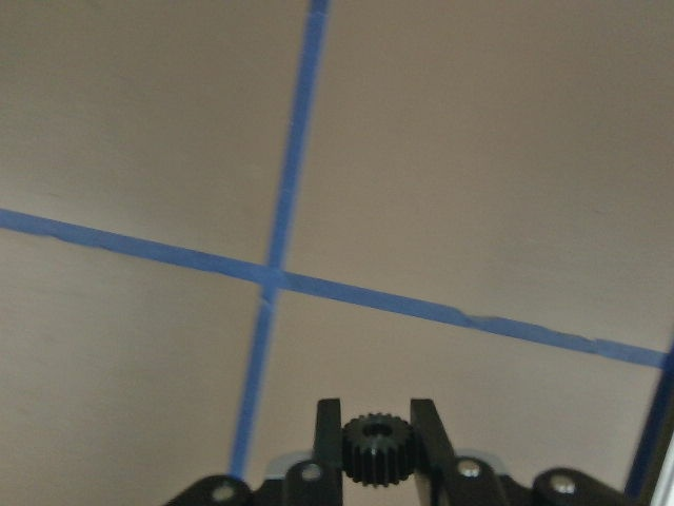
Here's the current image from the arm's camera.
1. Please report the distance between the lens and the surface at <16, 387>. No need to be exact. Answer in a sentence.
The surface at <16, 387> sits about 27 cm away.
2. Please report the distance between the lens and the surface at <552, 323>. No need to be exact. Answer in a sentence.
The surface at <552, 323> sits about 28 cm away.
3. Please report the distance between the lens and the surface at <481, 460>. No need to be exact. Answer in a sentence.
The surface at <481, 460> sits about 11 cm away.
4. Please report the distance between the lens and the surface at <455, 147>. No need to be exact. Answer in a sentence.
The surface at <455, 147> sits about 26 cm away.
